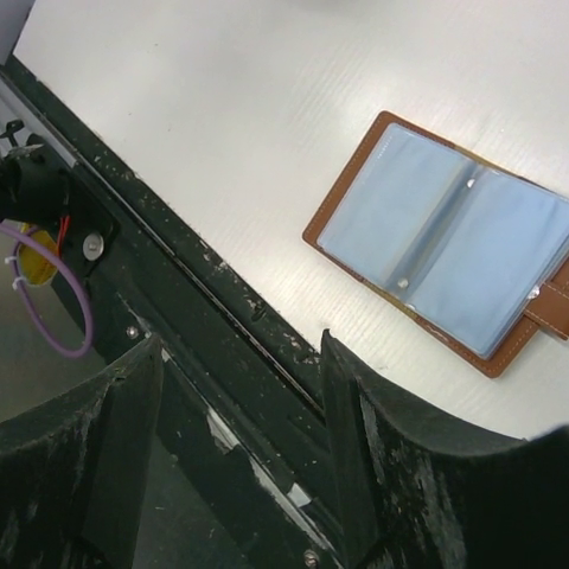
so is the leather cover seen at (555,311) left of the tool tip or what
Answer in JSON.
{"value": false}
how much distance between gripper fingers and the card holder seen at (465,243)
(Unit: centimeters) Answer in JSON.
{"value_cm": 18.2}
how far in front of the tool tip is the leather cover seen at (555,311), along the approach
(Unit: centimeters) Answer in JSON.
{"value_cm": 6.4}
